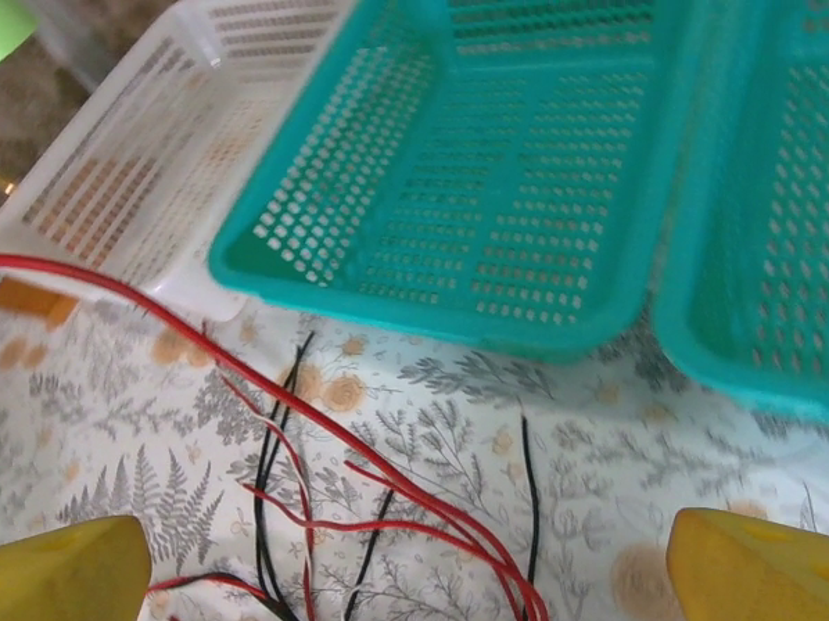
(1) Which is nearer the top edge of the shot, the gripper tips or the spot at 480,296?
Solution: the spot at 480,296
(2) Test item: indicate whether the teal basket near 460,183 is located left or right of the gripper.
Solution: right
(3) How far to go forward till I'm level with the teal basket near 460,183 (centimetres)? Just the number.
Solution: 38.3
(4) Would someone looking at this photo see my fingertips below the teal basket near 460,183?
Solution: yes
